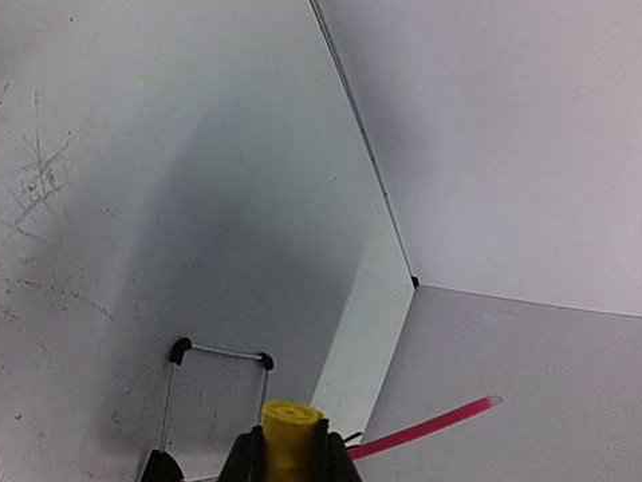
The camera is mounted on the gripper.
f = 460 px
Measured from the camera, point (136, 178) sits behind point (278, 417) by 21.7 centimeters.
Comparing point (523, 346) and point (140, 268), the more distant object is point (523, 346).
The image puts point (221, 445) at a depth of 43.8 centimeters.
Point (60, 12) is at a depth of 22.9 centimeters.
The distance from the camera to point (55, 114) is 24.3 centimeters.
